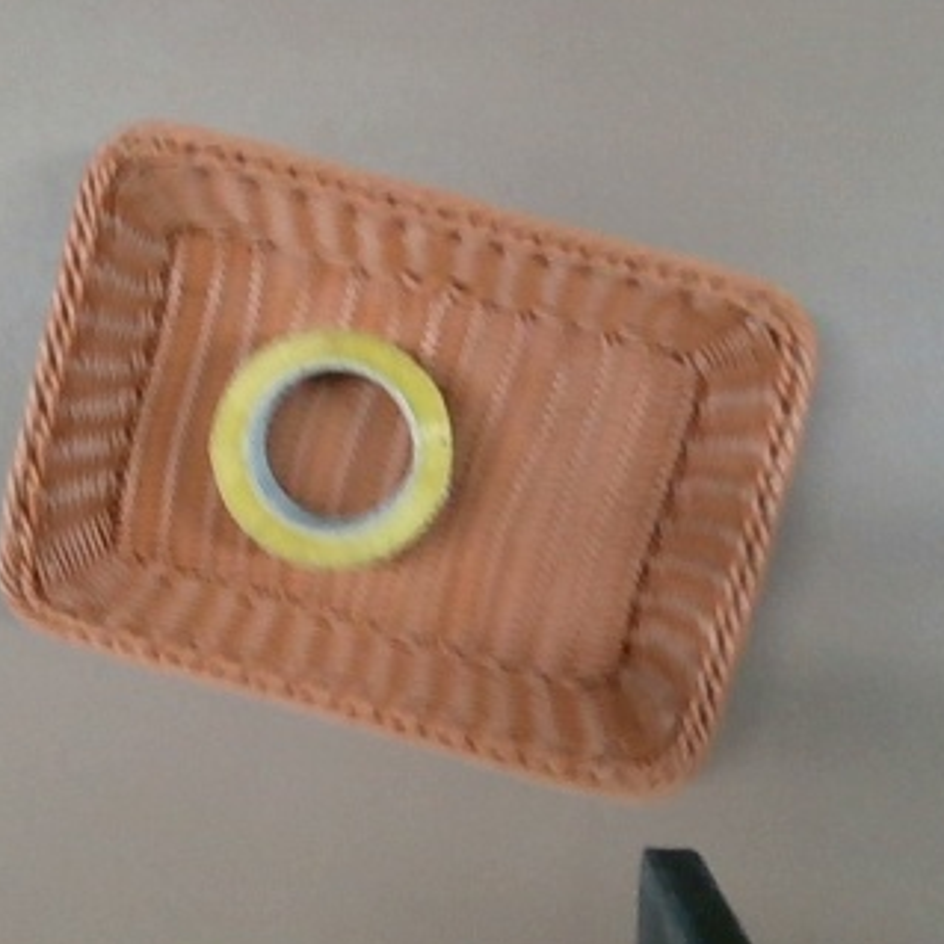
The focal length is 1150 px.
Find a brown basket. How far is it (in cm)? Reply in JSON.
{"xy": [554, 640], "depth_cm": 59.0}
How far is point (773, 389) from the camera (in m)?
0.520
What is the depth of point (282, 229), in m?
0.565
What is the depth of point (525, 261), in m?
0.535
